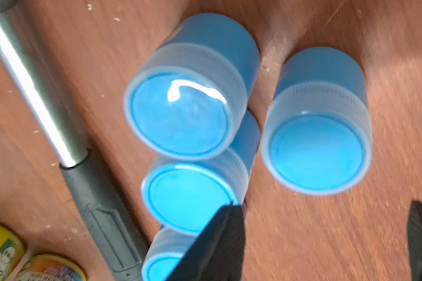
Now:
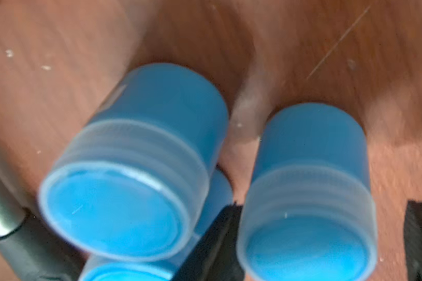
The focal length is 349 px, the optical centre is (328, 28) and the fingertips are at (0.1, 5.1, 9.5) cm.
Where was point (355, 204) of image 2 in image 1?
[356, 113]
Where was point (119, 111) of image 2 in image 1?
[181, 39]
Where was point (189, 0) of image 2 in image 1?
out of view
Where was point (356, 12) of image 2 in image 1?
out of view
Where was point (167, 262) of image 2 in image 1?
[214, 160]
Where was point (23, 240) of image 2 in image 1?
[85, 172]
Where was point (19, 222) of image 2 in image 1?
[84, 156]
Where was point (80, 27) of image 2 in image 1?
out of view
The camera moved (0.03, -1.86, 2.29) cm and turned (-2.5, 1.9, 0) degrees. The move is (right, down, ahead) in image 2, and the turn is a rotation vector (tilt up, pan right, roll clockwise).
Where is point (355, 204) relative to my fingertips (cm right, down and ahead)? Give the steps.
In image 1: (356, 113)
Lens distortion: small
Corrected for the turn = (356, 113) rotated by (2.5, -1.9, 0) degrees = (344, 97)
Shift in y = 97 - 204 = -107 px
Pixels from centre = 97 - 28 = 69 px
Depth = (focal length * move down - pixels from centre * move ahead) / shift = (349 * (-1.86) - 69 * 2.29) / (-107) = (-649.14 - 158.01) / (-107) = -807.15 / (-107) = 7.5 cm
Right of the camera ≈ 0.6 cm
Down from the camera ≈ 3.6 cm
Offset = (right, down, depth) - fingertips = (0.6, 3.6, 7.5) - (0.1, 5.1, 9.5) = (0.5, -1.5, -2.0) cm
Between the fingers? no
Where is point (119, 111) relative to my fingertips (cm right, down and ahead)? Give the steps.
In image 1: (181, 39)
Lens distortion: small
Corrected for the turn = (181, 39) rotated by (2.5, -1.9, 0) degrees = (167, 24)
Shift in y = 24 - 111 = -87 px
Pixels from centre = 24 - 28 = -4 px
Depth = (focal length * move down - pixels from centre * move ahead) / shift = (349 * (-1.86) - (-4) * 2.29) / (-87) = (-649.14 - (-9.16)) / (-87) = -639.98 / (-87) = 7.4 cm
Right of the camera ≈ -4.4 cm
Down from the camera ≈ 1.6 cm
Offset = (right, down, depth) - fingertips = (-4.4, 1.6, 7.4) - (0.1, 5.1, 9.5) = (-4.5, -3.5, -2.1) cm
Between the fingers? no
